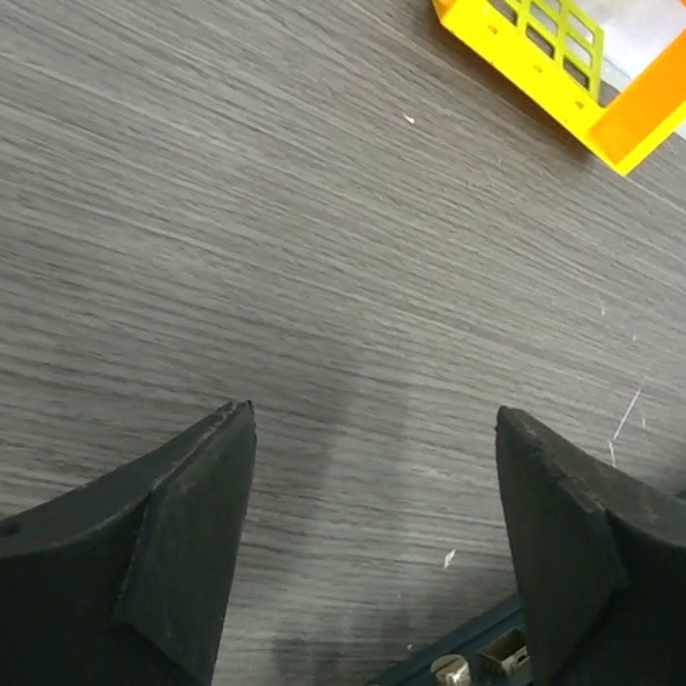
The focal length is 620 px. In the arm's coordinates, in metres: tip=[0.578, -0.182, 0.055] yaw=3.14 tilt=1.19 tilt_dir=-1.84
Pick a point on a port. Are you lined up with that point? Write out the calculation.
Port: pixel (503, 656)
Spot straight below the gripper: (314, 431)
Gap right in the picture ≈ 0.045 m
Gap up in the picture ≈ -0.060 m
Picture right, in the arm's axes = (cos(yaw), sin(yaw)) = (cos(3.14), sin(3.14)) = (-1.000, 0.002)
Picture up, in the arm's axes = (-sin(yaw), cos(yaw)) = (-0.002, -1.000)
Move = gap right * picture right + gap up * picture up = 0.045 * (-1.000, 0.002) + (-0.060) * (-0.002, -1.000) = (-0.045, 0.060) m
Goal = tip + move = (0.578, -0.182) + (-0.045, 0.060) = (0.533, -0.122) m
Distance to move = sqrt((-0.045)^2 + 0.060^2) = 0.075 m
Lined up (within 0.02 m)? 0.075 >= 0.02, so no
